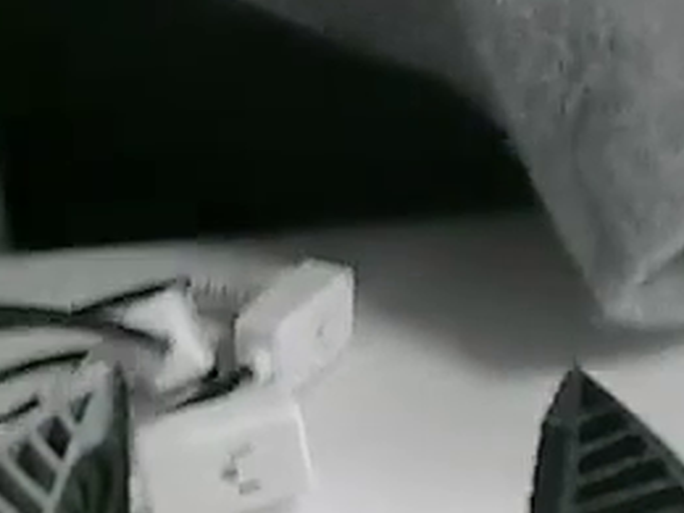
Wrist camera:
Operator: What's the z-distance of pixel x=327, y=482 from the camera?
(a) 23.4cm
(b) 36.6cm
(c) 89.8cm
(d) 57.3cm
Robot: (b)
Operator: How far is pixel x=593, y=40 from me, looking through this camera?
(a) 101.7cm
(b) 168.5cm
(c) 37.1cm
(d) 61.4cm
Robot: (c)
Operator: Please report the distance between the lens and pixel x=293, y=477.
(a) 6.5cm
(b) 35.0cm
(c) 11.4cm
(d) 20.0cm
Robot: (b)
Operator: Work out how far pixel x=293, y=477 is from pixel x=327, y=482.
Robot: 2.0cm.
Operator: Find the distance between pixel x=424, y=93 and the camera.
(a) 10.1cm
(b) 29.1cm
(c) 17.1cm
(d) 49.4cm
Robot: (d)
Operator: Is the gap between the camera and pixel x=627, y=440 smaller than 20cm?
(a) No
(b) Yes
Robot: (b)
